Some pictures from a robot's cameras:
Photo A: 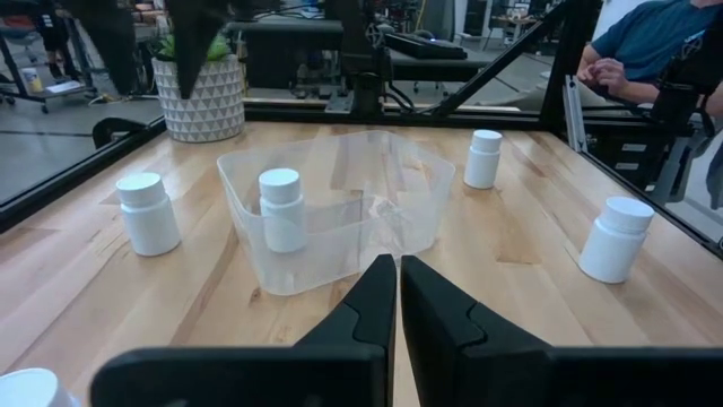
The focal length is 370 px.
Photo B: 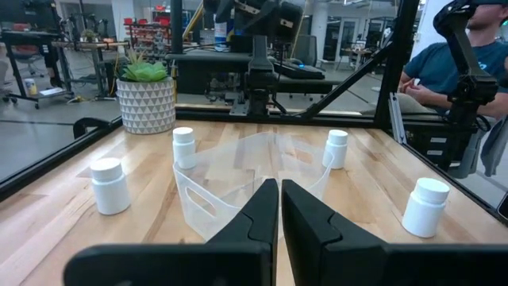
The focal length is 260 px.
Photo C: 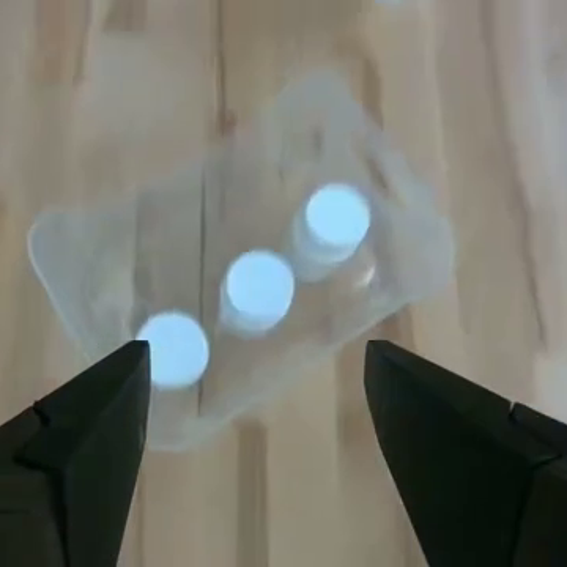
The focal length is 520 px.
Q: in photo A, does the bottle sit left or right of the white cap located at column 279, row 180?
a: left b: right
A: a
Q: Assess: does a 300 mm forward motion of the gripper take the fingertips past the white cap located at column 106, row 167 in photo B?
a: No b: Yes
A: b
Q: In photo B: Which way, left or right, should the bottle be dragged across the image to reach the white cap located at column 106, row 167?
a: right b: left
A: b
